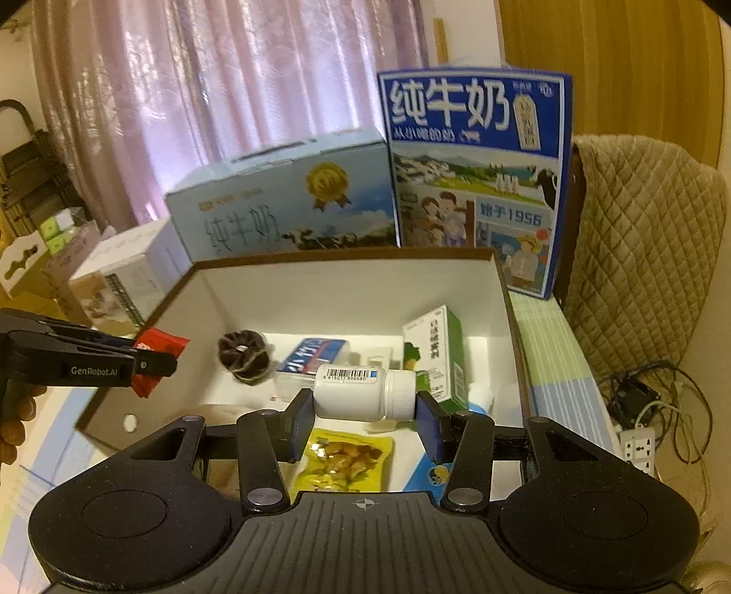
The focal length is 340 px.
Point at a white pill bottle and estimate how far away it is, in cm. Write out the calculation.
Position in the image: (361, 395)
Edge pixels: (313, 392), (415, 395)
Span in the image = sqrt((415 - 313)**2 + (395 - 392)**2) = 102 px
True span ~ 4.2 cm
Distance from the camera = focal length * true span / span in the image = 340 * 4.2 / 102 = 14.0 cm
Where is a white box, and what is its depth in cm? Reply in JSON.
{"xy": [352, 283], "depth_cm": 35.5}
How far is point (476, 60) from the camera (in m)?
0.431
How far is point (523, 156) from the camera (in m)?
0.305
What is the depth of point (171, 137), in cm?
113.3
